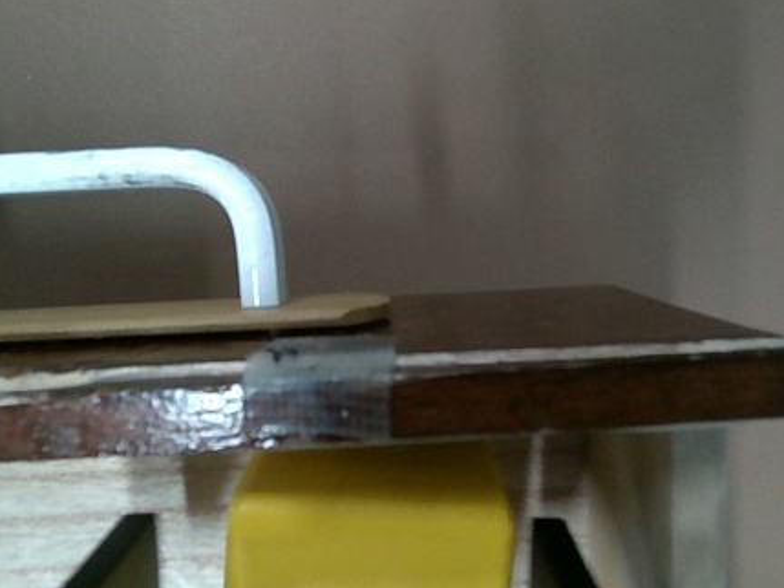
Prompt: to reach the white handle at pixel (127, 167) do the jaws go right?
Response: no

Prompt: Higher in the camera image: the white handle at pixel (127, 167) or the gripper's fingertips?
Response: In the camera image, the white handle at pixel (127, 167) appears higher than the gripper's fingertips.

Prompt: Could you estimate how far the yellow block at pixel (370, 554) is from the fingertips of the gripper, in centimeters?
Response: 4.3 centimeters away.

